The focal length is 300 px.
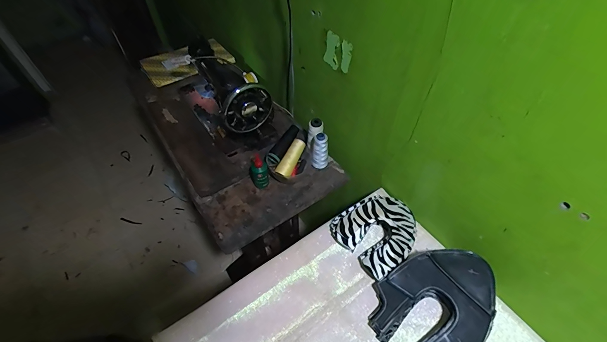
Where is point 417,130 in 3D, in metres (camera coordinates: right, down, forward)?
(0.235, -0.084, 0.629)

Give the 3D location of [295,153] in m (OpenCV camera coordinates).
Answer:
(-0.021, -0.046, 0.821)

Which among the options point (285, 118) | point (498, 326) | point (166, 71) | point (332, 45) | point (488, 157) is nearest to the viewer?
point (488, 157)

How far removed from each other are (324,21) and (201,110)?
1.725 feet

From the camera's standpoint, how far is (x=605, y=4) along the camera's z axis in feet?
1.038

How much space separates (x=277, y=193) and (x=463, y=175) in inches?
17.76

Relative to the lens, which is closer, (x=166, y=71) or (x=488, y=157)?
(x=488, y=157)

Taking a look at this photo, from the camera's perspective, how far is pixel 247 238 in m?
0.754

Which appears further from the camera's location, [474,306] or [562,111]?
[474,306]

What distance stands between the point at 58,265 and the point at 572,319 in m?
1.945

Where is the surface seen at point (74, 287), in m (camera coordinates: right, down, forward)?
(-1.108, 0.564, 1.472)

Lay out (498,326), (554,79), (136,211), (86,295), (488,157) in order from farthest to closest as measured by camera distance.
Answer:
(136,211)
(86,295)
(498,326)
(488,157)
(554,79)

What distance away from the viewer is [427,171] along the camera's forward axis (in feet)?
2.153

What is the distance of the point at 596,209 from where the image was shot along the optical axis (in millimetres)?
416

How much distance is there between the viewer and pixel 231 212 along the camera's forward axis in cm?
79.7

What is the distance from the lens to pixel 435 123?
1.919ft

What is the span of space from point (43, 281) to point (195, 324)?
1.410 meters

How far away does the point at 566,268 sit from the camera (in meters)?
0.497

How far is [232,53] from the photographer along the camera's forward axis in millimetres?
1339

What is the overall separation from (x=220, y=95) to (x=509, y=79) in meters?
0.638

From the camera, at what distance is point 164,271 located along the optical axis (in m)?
1.478

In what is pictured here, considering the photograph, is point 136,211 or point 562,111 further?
point 136,211

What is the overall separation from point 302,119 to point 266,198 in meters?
0.336
